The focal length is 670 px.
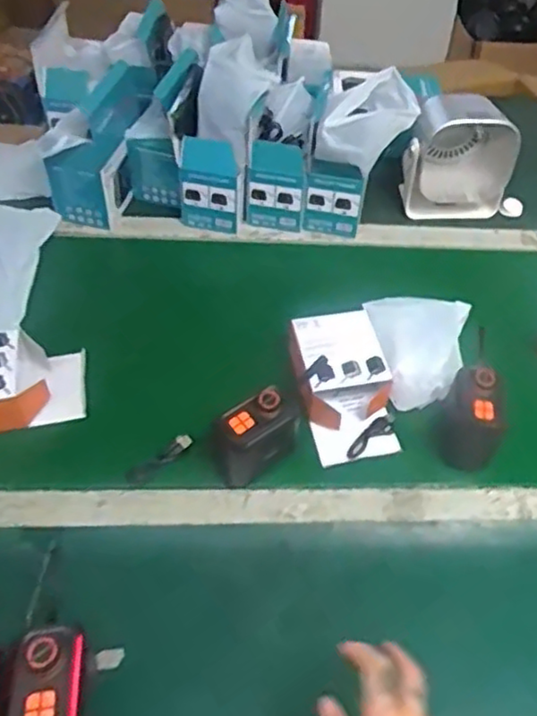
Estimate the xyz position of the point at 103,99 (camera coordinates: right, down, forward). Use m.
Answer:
(-0.234, -0.370, 0.945)

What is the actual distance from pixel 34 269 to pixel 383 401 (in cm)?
50.2

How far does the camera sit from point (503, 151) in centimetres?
98.2

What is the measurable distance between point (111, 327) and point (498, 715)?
67.8 cm

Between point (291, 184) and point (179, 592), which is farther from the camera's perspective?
point (291, 184)

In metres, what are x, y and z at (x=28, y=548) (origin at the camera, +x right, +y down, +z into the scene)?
(-0.240, 0.187, 0.735)

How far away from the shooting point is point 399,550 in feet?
2.344

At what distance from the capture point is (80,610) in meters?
0.692

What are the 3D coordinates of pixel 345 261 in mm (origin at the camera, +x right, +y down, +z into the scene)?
(123, -156, 1057)

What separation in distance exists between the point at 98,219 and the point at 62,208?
0.053 meters

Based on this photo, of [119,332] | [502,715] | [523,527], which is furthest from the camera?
[119,332]

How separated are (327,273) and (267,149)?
22.3cm

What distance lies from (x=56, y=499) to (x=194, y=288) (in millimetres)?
398

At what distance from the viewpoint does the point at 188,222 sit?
3.394ft

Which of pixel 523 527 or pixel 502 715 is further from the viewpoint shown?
pixel 523 527

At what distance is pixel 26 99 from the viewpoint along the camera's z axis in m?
1.245

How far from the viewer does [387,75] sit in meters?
0.902

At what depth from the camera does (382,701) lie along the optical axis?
0.491 meters

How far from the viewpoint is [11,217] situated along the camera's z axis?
0.982 m

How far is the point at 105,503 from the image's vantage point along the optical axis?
0.768 metres

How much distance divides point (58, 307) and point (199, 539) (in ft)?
1.322

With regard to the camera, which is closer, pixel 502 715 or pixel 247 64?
pixel 502 715

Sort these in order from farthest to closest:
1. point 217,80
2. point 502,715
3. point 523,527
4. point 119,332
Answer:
point 119,332 → point 217,80 → point 523,527 → point 502,715
